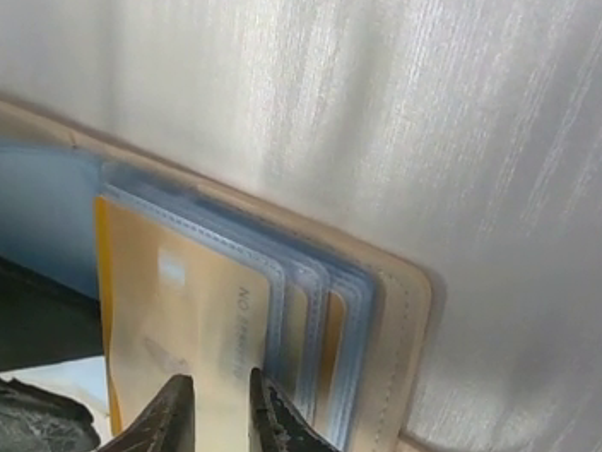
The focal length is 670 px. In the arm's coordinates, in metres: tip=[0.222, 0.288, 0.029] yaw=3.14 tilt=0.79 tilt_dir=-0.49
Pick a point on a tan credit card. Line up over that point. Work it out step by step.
Tan credit card: at (183, 309)
Where the gripper would land: (275, 353)
Error right in the image ≈ -0.019 m
Error up in the image ≈ 0.010 m
Image right, in the arm's axes = (cos(yaw), sin(yaw)) = (cos(3.14), sin(3.14)) = (-1.000, 0.002)
Image up, in the arm's axes = (-sin(yaw), cos(yaw)) = (-0.002, -1.000)
Move = error right × image right + error up × image up = -0.019 × (-1.000, 0.002) + 0.010 × (-0.002, -1.000) = (0.019, -0.010) m
New position = tip + move = (0.222, 0.288) + (0.019, -0.010) = (0.241, 0.278) m
Length of the move = √(0.019² + (-0.010)²) = 0.021 m
Lined up already (within 0.02 m)? 0.021 ≥ 0.02, so no
